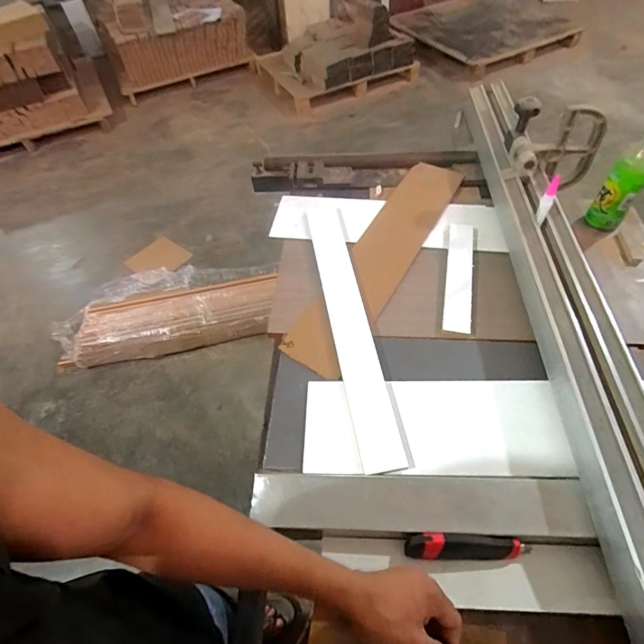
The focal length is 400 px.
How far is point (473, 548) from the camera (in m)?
0.489
